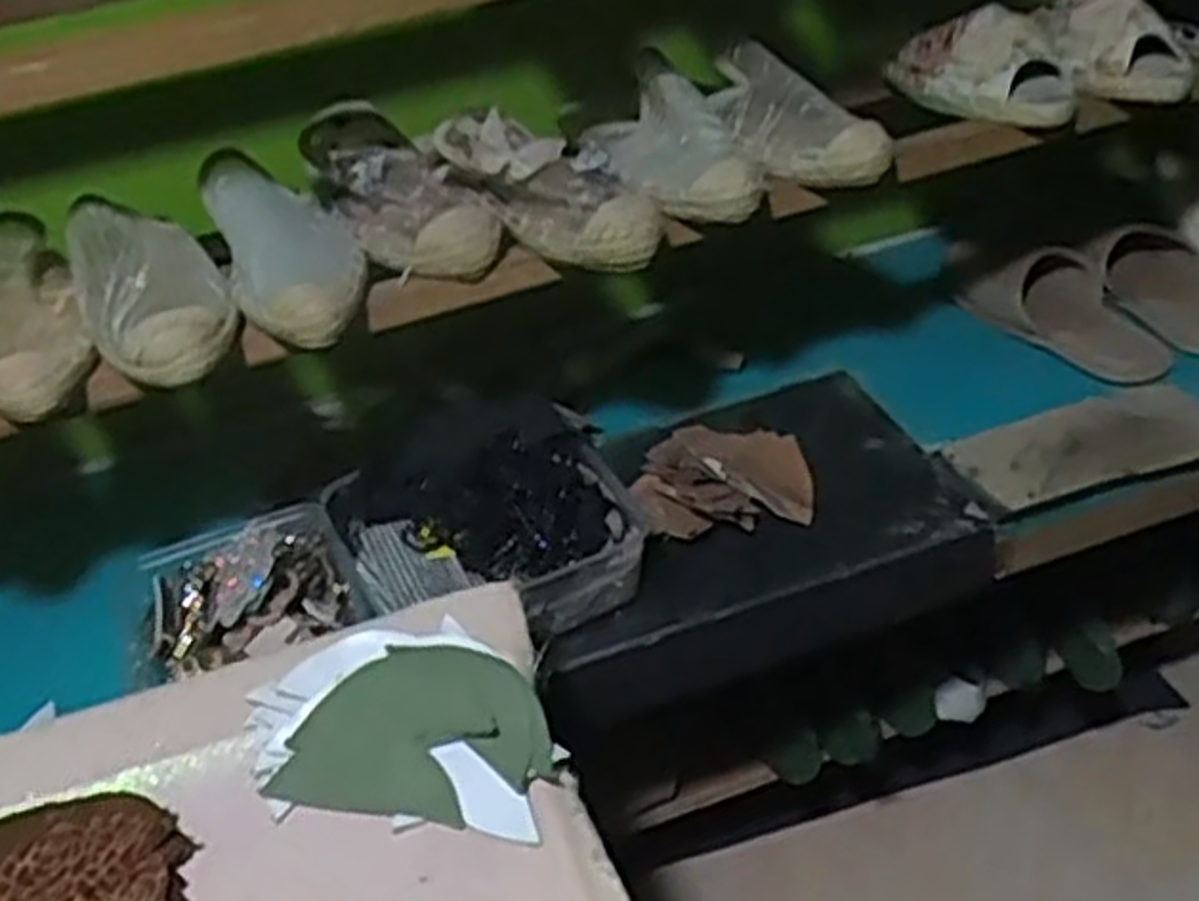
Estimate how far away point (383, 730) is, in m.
0.623
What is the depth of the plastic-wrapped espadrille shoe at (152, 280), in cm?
74.1
